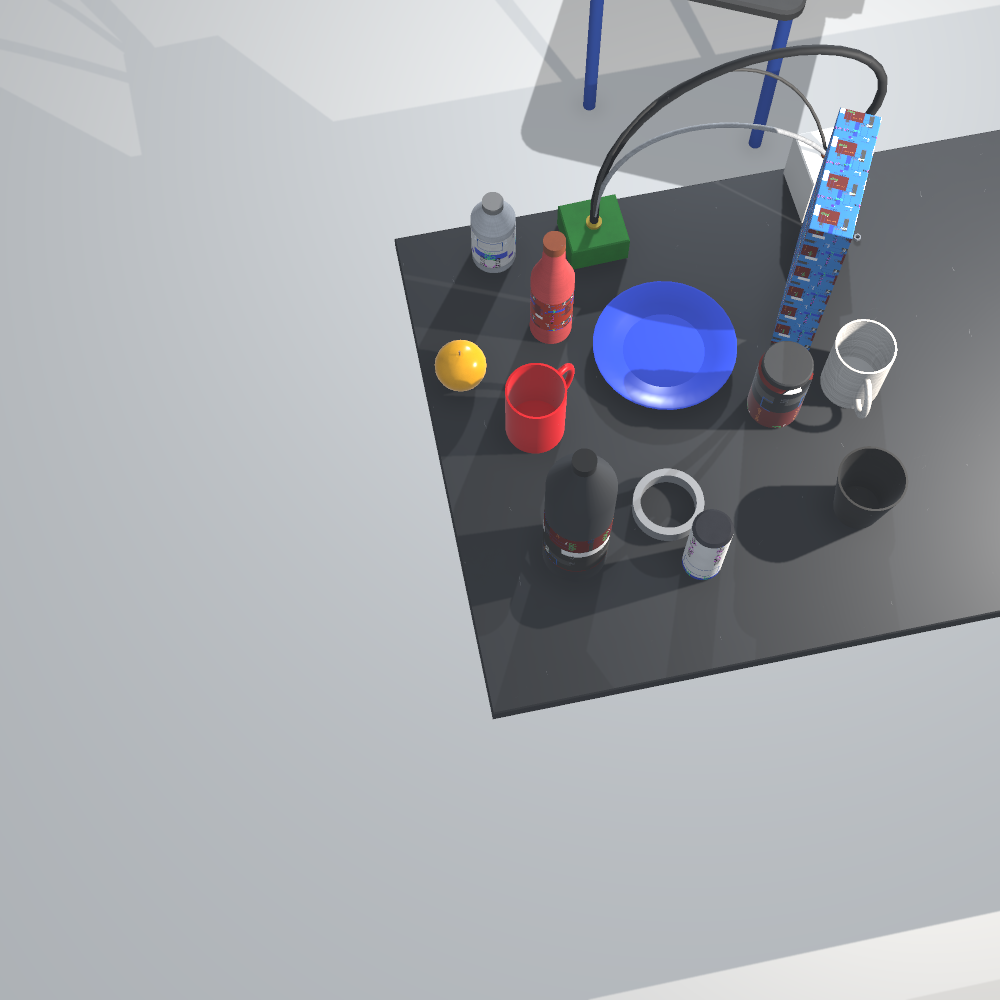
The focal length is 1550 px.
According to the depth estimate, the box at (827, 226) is 1.9 m from the camera.
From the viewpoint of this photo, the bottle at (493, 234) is 2.2 m away.
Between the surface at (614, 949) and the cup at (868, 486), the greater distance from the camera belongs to the surface at (614, 949).
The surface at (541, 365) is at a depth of 2.1 m.
